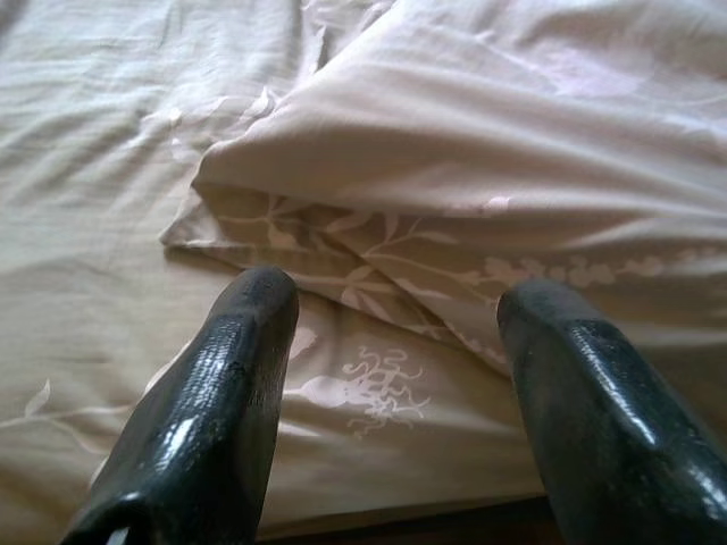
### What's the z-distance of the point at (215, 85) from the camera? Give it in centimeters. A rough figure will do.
About 40 cm.

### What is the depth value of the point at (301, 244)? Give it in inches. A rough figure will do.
About 12 in.

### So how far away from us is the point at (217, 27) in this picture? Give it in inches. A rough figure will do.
About 18 in.

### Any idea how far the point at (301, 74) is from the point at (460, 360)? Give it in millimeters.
About 303 mm.

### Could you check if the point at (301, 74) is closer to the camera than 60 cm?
Yes.

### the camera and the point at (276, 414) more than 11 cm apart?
No.

